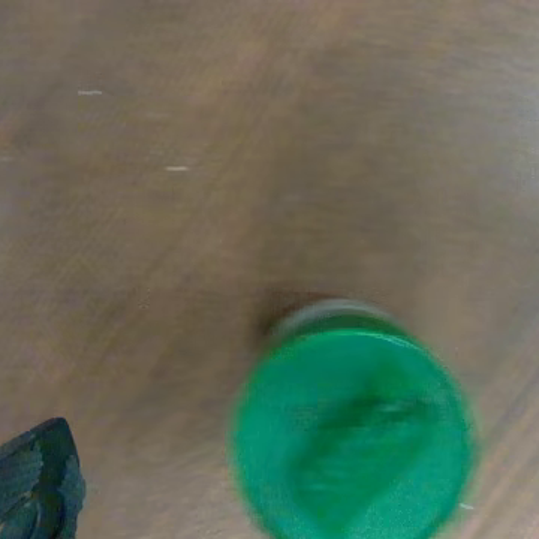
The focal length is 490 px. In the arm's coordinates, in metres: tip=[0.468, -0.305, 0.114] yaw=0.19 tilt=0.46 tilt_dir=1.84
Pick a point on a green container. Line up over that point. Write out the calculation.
Green container: pixel (328, 479)
Spot straight below the gripper: (327, 349)
Gap right in the image: about 0.002 m
Gap up in the image: about -0.025 m
Image right, in the arm's axes = (cos(yaw), sin(yaw)) = (cos(0.19), sin(0.19)) = (0.982, 0.189)
Image up, in the arm's axes = (-sin(yaw), cos(yaw)) = (-0.189, 0.982)
Move = gap right * image right + gap up * image up = 0.002 * (0.982, 0.189) + (-0.025) * (-0.189, 0.982) = (0.007, -0.024) m
Target = tip + move = (0.468, -0.305) + (0.007, -0.024) = (0.475, -0.329) m
Distance to move = sqrt(0.007^2 + (-0.024)^2) = 0.025 m
Lined up before moving (within 0.02 m)? 0.025 >= 0.02, so no
